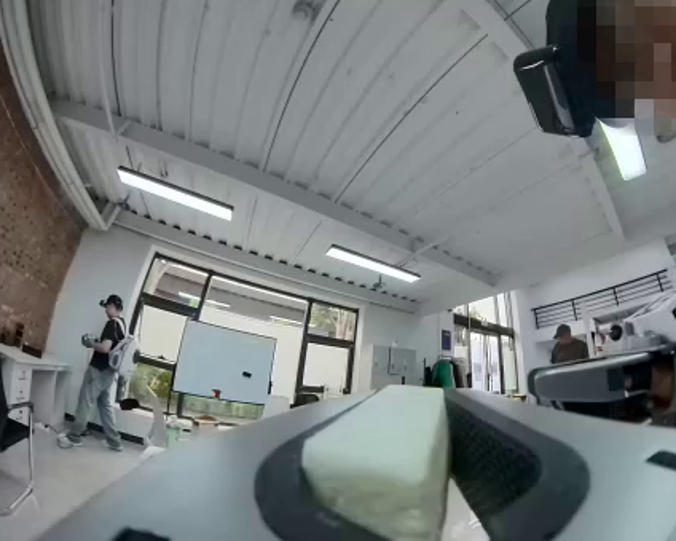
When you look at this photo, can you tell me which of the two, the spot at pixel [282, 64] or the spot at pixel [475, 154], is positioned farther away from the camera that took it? The spot at pixel [475, 154].
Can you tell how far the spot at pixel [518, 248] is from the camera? 8.3ft.
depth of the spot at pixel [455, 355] 16.9ft.
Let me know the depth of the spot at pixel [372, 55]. 3.8ft.
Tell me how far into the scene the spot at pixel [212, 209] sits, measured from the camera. 7.6ft.
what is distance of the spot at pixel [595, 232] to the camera 6.0ft.
